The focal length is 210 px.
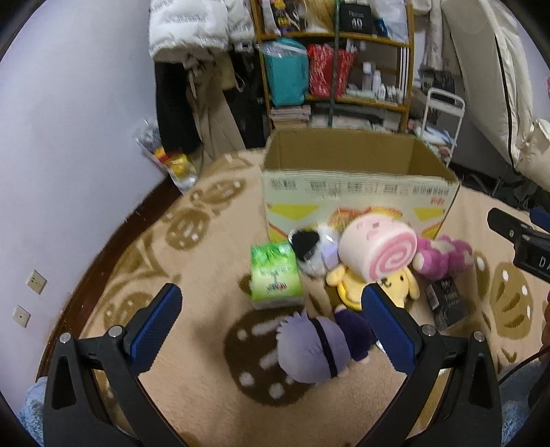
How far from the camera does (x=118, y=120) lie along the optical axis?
742 mm

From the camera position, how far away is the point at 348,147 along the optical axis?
31.9 centimetres

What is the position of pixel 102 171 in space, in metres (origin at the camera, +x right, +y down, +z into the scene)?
(-0.813, -0.252, 0.756)

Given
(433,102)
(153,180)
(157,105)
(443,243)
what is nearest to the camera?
(443,243)

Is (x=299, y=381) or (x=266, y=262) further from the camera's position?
(x=266, y=262)

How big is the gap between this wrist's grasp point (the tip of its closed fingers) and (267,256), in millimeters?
115

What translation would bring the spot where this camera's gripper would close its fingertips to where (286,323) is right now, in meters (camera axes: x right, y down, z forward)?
(0.015, 0.066, 0.069)

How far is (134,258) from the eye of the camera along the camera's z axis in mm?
319

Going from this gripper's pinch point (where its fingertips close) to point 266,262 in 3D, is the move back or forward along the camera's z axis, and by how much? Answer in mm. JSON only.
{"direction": "forward", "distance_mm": 110}

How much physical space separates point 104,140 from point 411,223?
3.793ft

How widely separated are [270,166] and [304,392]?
0.872 feet

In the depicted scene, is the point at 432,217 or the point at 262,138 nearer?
the point at 432,217

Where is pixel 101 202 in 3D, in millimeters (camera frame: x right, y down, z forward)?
(-838, -105, 790)

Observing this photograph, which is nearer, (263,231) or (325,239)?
(325,239)

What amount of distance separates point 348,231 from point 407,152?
0.732ft

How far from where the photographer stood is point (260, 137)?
1.112 meters

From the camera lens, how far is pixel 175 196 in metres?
1.200

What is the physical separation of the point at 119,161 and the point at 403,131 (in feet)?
4.672

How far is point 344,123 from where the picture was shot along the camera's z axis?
36.69 inches

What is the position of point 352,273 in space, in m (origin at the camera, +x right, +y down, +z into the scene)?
(0.090, 0.056, 0.222)

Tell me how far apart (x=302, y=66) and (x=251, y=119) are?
429 millimetres

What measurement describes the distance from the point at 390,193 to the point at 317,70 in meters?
0.851

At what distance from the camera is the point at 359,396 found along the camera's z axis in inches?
5.96

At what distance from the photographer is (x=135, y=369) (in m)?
0.051

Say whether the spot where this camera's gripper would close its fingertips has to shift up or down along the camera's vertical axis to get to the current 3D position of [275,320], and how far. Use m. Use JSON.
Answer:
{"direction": "down", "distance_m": 0.073}

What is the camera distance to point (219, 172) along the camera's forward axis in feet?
1.556

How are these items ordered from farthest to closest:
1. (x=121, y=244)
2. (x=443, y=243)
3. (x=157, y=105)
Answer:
(x=121, y=244) → (x=157, y=105) → (x=443, y=243)
